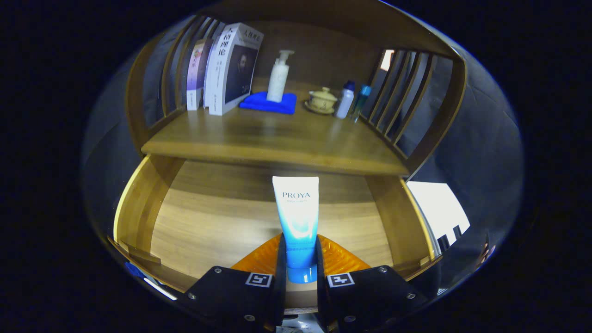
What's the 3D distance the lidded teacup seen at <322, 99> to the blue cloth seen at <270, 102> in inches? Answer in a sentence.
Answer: Going straight from the lidded teacup seen at <322, 99> to the blue cloth seen at <270, 102> covers 5.1 in.
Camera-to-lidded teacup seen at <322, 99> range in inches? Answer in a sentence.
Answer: From the lens, the lidded teacup seen at <322, 99> is about 13.4 in away.
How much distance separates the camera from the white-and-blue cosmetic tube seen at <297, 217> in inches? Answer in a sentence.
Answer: The camera depth at the white-and-blue cosmetic tube seen at <297, 217> is 4.8 in.
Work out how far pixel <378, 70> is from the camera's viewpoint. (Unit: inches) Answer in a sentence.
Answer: Pixel <378, 70> has a depth from the camera of 13.2 in.
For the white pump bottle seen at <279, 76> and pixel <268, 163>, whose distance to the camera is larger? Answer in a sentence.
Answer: Checking the white pump bottle seen at <279, 76> against pixel <268, 163>, the farther from the camera turns out to be the white pump bottle seen at <279, 76>.
